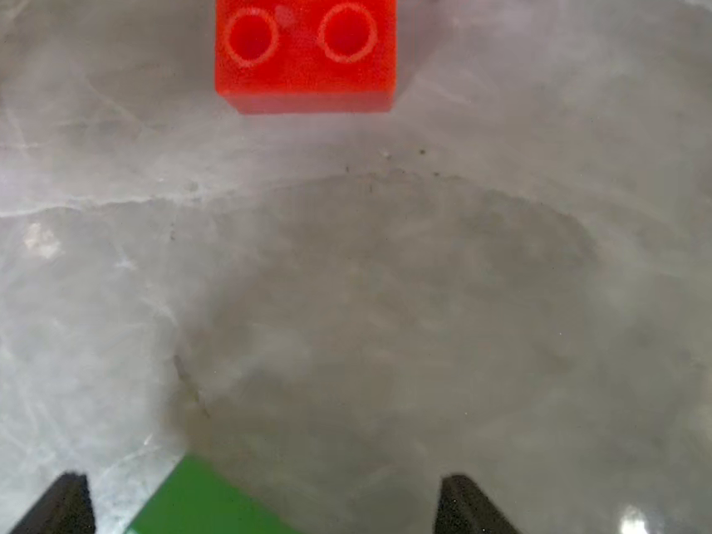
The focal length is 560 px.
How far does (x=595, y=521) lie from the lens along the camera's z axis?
11.6cm

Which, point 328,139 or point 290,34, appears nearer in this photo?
point 290,34

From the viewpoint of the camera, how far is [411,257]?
11.4 cm

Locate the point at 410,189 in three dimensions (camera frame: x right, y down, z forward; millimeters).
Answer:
(10, -15, 113)

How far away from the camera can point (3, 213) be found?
4.53 inches

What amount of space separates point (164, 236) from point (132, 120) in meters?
0.03

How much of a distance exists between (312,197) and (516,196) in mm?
39

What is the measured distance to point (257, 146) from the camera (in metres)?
0.11

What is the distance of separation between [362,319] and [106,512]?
0.07 m

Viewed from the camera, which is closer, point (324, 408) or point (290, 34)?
point (290, 34)

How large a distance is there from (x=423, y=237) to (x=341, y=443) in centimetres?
4.1

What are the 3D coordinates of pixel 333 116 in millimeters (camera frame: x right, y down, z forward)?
(-5, -29, 112)

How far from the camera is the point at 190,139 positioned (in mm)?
113

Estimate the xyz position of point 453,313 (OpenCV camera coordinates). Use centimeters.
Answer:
(1.7, 0.7, 11.4)

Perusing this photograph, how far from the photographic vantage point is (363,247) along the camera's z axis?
11.4cm

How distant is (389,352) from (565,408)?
3.2 centimetres

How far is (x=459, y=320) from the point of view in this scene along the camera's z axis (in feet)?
0.38

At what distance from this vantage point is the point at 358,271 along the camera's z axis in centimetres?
11.4

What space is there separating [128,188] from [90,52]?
30 mm

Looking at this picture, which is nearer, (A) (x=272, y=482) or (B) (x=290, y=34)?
(B) (x=290, y=34)

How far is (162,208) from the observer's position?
0.375 feet
